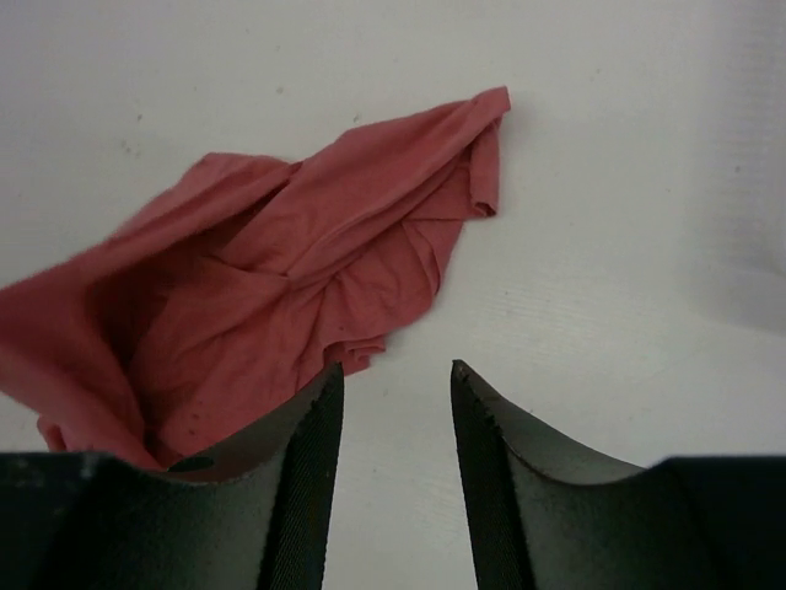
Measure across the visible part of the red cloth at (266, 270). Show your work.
Actual size ≈ 41.7 cm
Opposite edges: (15, 397), (498, 154)
Size in the image = √((498 − 15)² + (397 − 154)²) = 541 px
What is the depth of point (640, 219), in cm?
40.0
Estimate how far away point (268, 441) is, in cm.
8.7
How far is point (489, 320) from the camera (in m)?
0.415
